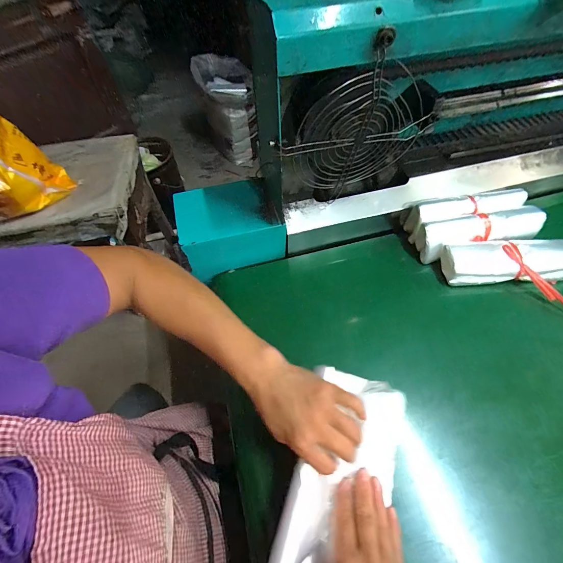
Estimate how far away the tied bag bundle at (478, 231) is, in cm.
52.0
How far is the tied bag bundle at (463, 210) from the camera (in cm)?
54.1
